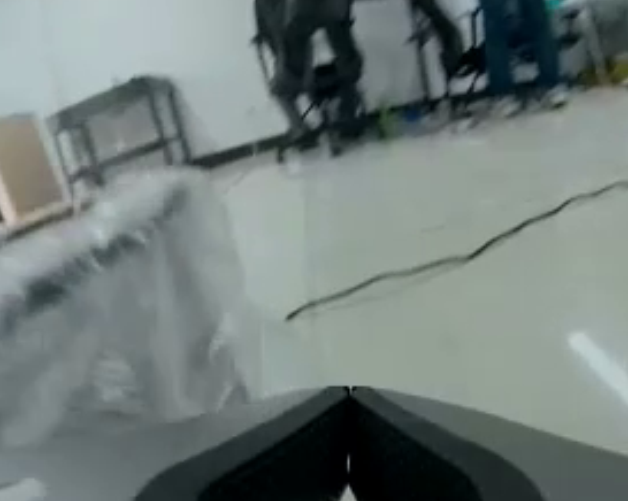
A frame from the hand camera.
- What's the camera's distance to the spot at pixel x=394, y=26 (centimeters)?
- 254.2 centimeters
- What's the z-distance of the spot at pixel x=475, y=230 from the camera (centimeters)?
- 61.0 centimeters
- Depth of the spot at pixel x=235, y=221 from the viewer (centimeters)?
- 114.5 centimeters
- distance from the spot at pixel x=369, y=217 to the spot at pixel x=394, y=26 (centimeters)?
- 254.5 centimeters
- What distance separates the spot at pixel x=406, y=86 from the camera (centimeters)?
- 276.5 centimeters
